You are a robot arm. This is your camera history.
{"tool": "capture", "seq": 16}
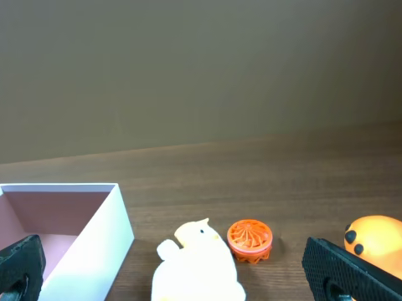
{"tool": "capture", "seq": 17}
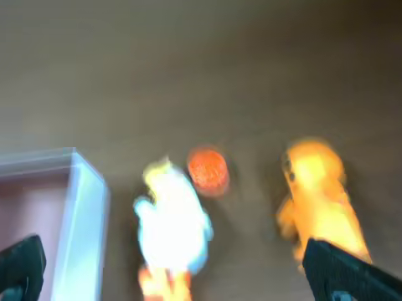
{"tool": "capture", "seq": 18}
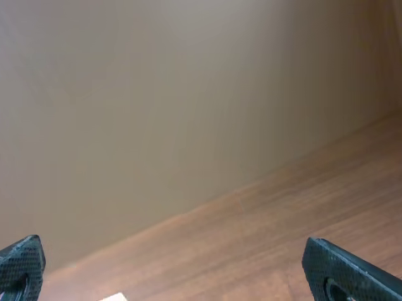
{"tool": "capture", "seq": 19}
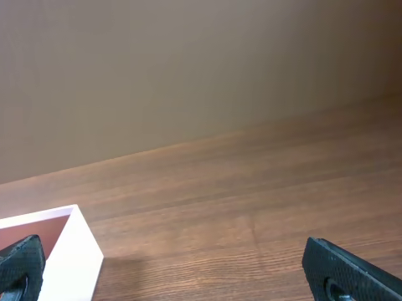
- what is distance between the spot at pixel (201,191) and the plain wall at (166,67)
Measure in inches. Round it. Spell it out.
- eleven inches
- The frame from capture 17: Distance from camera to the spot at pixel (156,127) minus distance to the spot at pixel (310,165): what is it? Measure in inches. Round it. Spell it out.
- five inches
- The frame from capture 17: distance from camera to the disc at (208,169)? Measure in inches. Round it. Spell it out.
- fourteen inches
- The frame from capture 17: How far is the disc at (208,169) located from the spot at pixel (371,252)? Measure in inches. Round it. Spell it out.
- eight inches
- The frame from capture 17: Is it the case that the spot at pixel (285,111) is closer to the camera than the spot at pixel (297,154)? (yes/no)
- no
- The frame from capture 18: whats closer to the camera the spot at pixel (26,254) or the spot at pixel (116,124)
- the spot at pixel (26,254)
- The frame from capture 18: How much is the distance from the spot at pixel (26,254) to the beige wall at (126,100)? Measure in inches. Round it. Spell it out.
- twenty-one inches
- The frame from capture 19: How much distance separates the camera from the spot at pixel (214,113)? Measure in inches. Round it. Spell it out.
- twenty-four inches
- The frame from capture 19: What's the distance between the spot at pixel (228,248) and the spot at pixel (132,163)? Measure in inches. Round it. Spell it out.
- thirteen inches
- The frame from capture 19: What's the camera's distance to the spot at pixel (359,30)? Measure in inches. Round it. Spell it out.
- twenty-three inches
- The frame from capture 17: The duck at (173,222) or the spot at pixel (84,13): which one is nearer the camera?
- the duck at (173,222)
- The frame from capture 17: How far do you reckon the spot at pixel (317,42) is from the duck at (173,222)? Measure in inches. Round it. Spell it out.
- sixteen inches
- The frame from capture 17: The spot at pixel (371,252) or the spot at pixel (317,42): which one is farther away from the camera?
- the spot at pixel (317,42)
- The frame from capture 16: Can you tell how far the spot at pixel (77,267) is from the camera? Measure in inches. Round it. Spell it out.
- nine inches
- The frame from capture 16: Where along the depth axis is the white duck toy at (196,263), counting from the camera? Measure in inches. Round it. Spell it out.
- ten inches
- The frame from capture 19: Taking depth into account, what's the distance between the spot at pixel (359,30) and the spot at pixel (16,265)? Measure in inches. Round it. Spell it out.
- twenty-seven inches
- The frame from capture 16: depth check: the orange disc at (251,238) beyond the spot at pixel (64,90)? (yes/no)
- no
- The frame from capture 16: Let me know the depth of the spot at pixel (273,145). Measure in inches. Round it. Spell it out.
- twenty-three inches
